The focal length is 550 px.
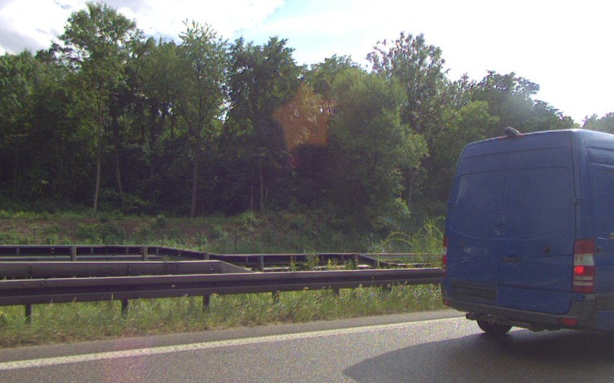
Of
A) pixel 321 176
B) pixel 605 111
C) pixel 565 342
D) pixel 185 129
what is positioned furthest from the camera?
pixel 605 111

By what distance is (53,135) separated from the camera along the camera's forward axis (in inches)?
1917

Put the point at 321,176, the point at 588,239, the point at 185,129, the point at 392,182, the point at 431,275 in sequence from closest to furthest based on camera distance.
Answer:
the point at 588,239, the point at 431,275, the point at 392,182, the point at 185,129, the point at 321,176

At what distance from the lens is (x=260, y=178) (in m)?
47.7

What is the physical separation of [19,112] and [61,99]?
7551 mm

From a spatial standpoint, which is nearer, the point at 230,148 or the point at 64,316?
the point at 64,316

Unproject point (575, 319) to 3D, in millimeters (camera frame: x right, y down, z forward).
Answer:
(2841, 1324, 6199)

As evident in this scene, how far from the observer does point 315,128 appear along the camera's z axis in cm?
5455

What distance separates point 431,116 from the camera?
64.5m

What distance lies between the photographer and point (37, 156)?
48681 mm

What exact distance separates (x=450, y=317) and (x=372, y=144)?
38.2 metres

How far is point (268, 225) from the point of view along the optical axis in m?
42.5

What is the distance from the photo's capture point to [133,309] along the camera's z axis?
7.61 meters

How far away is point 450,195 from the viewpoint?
6.77m

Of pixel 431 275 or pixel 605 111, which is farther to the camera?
pixel 605 111

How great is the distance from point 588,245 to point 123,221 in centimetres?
3429

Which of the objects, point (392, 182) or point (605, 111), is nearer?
point (392, 182)

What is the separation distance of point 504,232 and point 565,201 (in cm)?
67

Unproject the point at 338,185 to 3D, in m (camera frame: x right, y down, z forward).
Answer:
(2.75, -0.48, 50.67)

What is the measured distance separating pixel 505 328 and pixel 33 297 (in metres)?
5.64

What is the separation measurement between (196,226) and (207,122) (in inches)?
609

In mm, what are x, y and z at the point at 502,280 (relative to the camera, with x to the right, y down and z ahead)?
(2070, 928, 6126)

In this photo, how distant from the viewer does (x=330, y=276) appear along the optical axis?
9.68 metres
